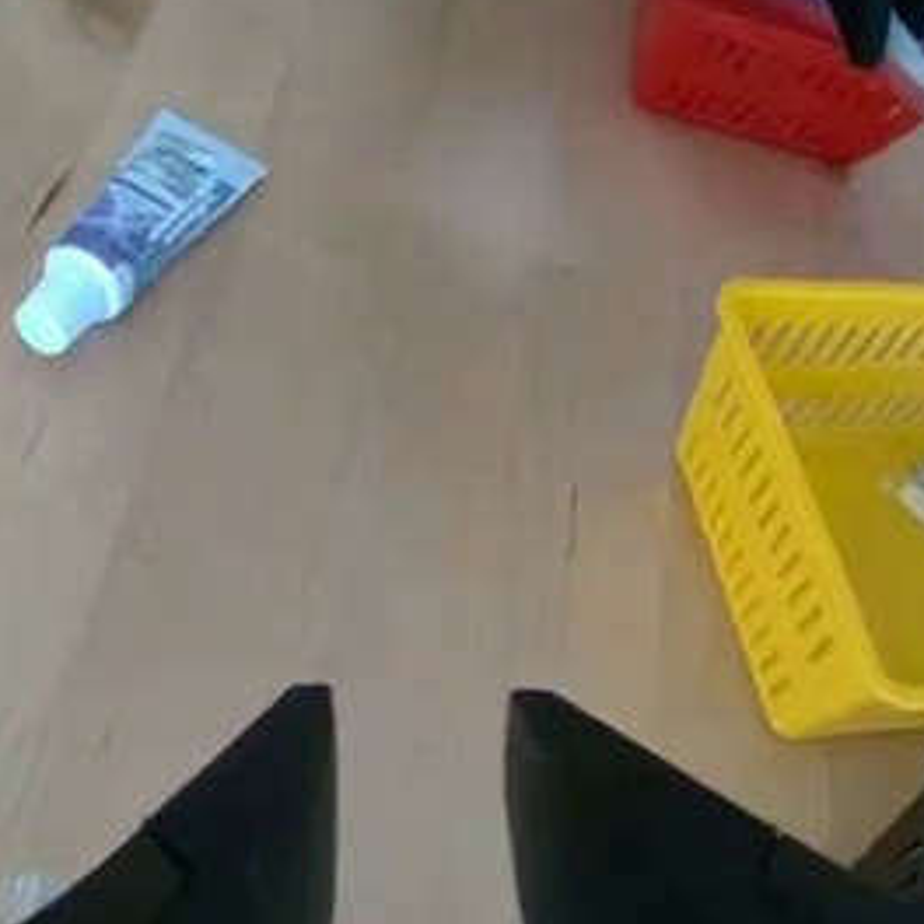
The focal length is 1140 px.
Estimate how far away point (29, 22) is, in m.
0.36
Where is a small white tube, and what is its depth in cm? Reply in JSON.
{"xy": [183, 180], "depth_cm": 32.6}
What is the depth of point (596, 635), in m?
0.29
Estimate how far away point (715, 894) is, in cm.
6.6
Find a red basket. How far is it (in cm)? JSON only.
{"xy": [743, 75], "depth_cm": 37.6}
